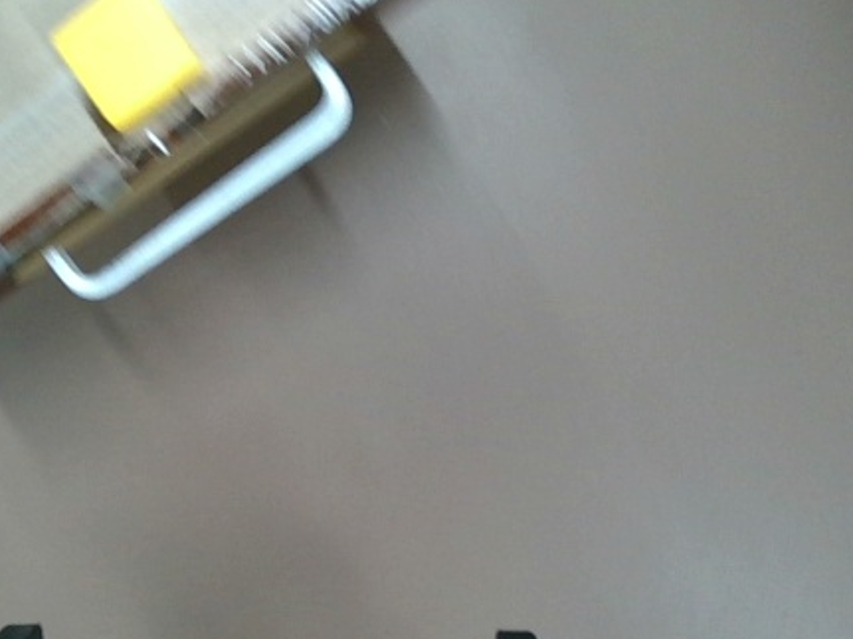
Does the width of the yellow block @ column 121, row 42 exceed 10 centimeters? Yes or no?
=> no
